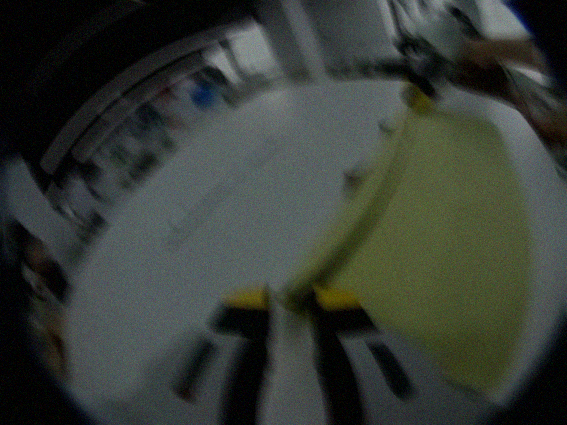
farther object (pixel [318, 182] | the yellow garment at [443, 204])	pixel [318, 182]
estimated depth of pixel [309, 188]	0.205 m
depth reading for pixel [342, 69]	2.318 m
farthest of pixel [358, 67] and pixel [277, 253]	pixel [358, 67]
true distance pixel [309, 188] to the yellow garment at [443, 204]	0.140 m
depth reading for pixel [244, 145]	0.353 m
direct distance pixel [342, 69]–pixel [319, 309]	3.296 m
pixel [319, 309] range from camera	0.084 m
